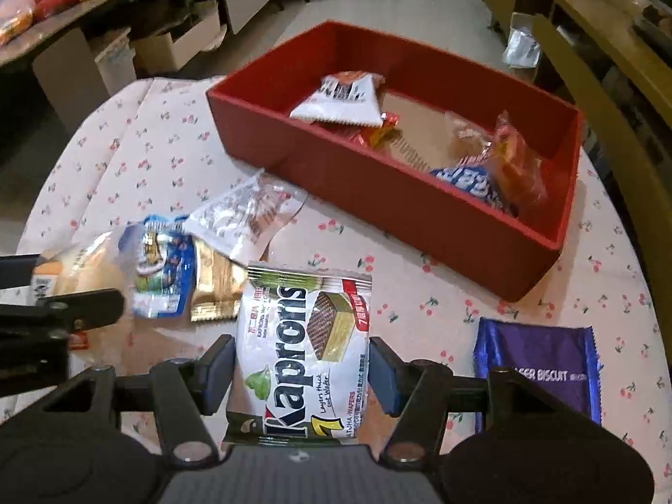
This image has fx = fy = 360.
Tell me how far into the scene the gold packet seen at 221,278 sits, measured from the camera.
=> Looks like 9.5 inches.
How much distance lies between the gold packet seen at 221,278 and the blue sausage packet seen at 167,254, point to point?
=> My estimate is 1.9 inches.
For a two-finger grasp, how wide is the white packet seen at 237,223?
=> That'd be about 2.1 inches.
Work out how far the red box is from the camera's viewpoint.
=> It's 7.8 inches away.
